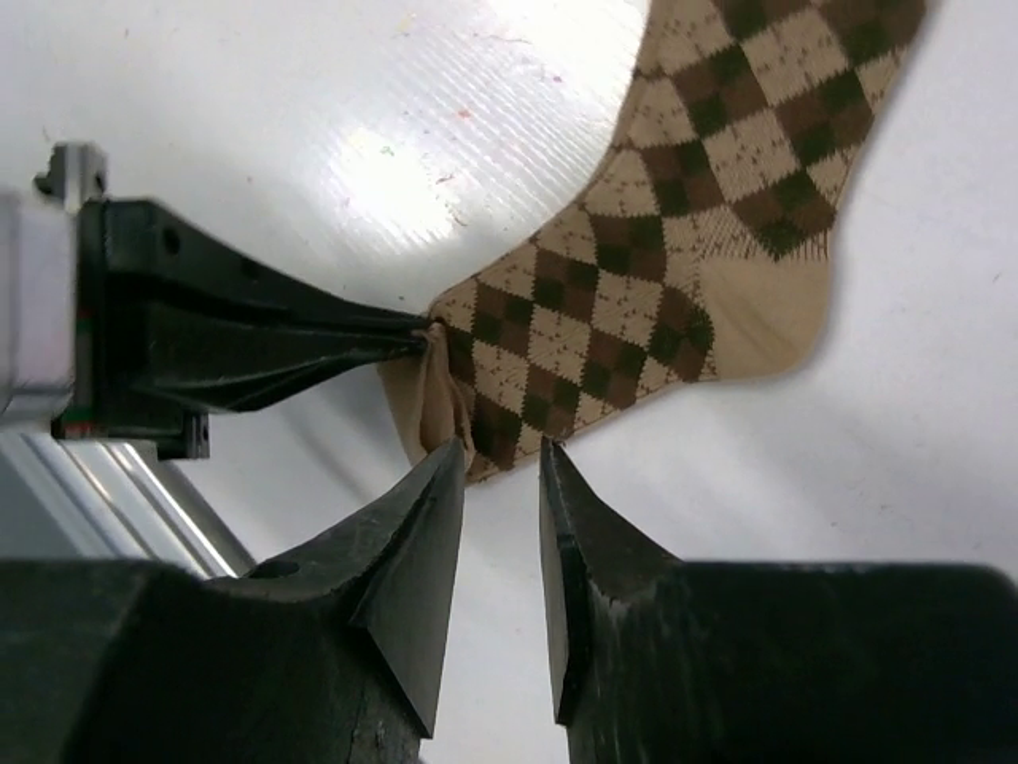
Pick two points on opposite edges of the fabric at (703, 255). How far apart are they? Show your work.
Real size ~ 10.1 cm
Opposite edges: (593, 175), (815, 338)
Size in pixels = sqrt((815 - 593)**2 + (338 - 175)**2) = 275 px
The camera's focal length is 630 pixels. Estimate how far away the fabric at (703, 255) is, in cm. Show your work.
Distance from the camera = focal length * real size / size in pixels = 630 * 10.1 / 275 = 23.1 cm
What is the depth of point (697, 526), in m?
0.245
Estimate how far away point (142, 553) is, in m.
0.364
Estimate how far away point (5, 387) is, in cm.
10.5
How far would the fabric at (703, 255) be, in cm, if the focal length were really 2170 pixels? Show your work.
Distance from the camera = focal length * real size / size in pixels = 2170 * 10.1 / 275 = 79.7 cm
